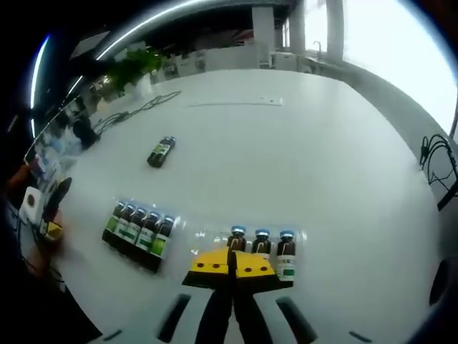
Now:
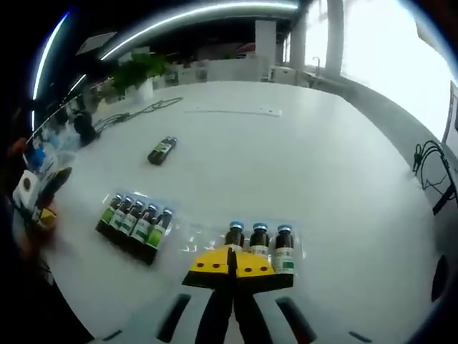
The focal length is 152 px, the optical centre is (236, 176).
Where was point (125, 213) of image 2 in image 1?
[128, 222]
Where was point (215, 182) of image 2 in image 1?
[215, 184]
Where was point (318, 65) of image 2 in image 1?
[320, 50]
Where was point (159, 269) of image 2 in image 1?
[165, 277]
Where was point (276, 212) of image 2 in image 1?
[278, 215]
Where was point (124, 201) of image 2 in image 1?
[127, 209]
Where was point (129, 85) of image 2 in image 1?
[126, 83]
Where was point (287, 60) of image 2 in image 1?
[287, 45]
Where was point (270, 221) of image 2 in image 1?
[272, 227]
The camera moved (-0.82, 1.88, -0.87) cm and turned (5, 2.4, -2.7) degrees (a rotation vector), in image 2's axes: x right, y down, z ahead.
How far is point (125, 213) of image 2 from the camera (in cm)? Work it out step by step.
Same point in image 1: (128, 222)
Lens distortion: too large to triangulate
Depth ~ 15.3 cm
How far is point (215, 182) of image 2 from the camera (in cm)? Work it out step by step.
Same point in image 1: (215, 184)
Lens distortion: small
With the camera's turn undone = (215, 184) rotated by (-5, -2.4, 2.7) degrees = (208, 196)
Disparity in y = 196 - 182 = 14 px
Pixels from centre = 196 - 176 = 20 px
Depth = (focal length * move down - pixels from centre * move ahead) / disparity = (152 * 1.88 - 20 * (-0.87)) / 14 = (285.76 - (-17.4)) / 14 = 303.16 / 14 = 21.7 cm
